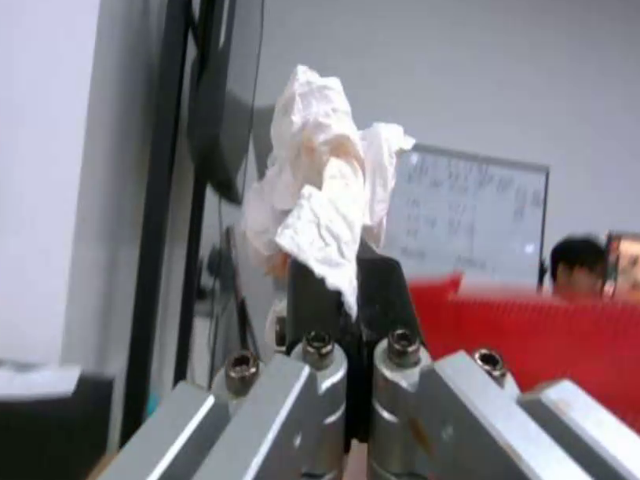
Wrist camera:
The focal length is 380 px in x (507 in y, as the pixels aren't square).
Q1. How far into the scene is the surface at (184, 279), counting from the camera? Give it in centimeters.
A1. 126.1cm.

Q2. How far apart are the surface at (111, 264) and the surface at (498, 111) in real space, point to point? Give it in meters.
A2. 2.832m.

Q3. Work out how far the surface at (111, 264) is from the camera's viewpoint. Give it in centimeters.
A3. 74.4cm.

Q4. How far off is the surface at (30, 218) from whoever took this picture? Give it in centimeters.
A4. 58.8cm.

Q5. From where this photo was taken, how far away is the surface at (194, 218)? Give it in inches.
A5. 49.4in.

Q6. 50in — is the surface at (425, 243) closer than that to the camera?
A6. No.

